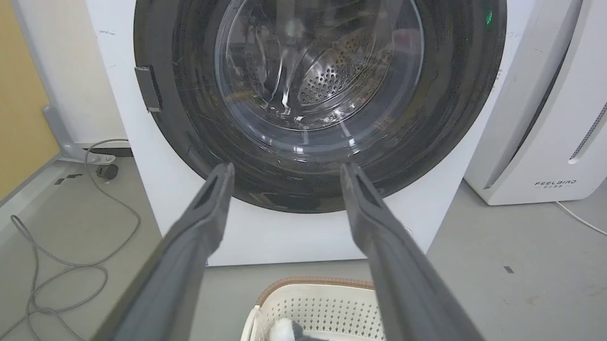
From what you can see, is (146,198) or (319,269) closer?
(319,269)

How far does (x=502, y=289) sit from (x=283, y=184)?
1.956 feet

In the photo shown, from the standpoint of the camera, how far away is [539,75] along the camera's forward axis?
650 mm

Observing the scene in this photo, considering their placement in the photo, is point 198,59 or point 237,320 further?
point 237,320

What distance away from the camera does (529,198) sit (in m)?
0.86

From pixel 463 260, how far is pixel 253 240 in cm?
54.0

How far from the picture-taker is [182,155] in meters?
0.42

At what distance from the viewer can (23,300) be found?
57.4 centimetres

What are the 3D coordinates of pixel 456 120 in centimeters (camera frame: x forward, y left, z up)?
(41.5, -23.2, 7.6)

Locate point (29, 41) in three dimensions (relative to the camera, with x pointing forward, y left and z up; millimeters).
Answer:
(739, 845, 397)

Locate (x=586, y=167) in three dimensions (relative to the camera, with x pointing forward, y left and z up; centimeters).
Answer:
(78.4, -82.6, 0.7)

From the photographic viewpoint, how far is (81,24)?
73.4 centimetres

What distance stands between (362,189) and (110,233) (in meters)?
0.88

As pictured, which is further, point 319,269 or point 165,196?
point 319,269

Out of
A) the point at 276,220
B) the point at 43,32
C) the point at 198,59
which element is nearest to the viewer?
the point at 198,59

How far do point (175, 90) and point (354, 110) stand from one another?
29.1 centimetres

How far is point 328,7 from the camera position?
373mm

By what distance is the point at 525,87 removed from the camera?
2.265ft

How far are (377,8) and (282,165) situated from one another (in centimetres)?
28.0

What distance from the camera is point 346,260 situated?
693 millimetres

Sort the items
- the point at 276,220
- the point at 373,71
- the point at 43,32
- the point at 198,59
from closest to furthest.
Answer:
the point at 198,59, the point at 373,71, the point at 276,220, the point at 43,32

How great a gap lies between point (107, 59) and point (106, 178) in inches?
29.20

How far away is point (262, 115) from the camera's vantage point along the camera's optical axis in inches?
17.95
